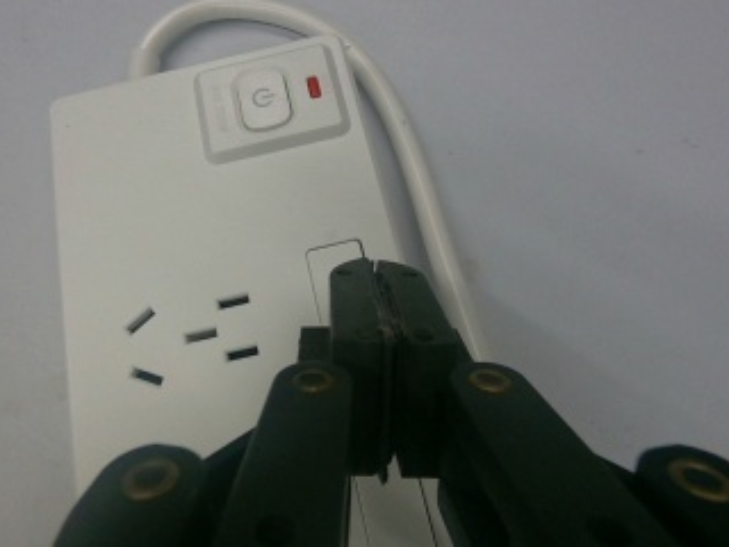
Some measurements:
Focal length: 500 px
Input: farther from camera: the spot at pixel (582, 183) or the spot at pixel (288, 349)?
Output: spot at pixel (582, 183)
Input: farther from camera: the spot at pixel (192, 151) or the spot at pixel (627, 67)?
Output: spot at pixel (627, 67)
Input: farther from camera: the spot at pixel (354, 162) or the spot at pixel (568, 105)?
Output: spot at pixel (568, 105)
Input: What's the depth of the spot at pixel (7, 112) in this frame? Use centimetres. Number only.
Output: 15.9
